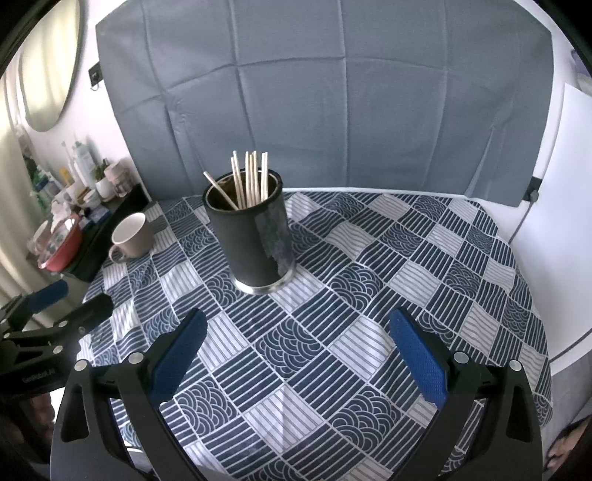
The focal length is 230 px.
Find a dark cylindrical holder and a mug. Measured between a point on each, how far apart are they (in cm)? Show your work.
Dark cylindrical holder: at (254, 236), depth ≈ 27.8 cm
Mug: at (130, 244), depth ≈ 39.4 cm
Offset in the image plane ≈ 30.1 cm
Depth offset = 39.4 − 27.8 = 11.6 cm
Straight-line distance = √(offset in the image plane² + depth offset²) = √(30.1² + 11.6²) = 32.3 cm
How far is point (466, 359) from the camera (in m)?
0.057
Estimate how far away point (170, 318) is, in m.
0.333
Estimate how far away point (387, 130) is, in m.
0.403
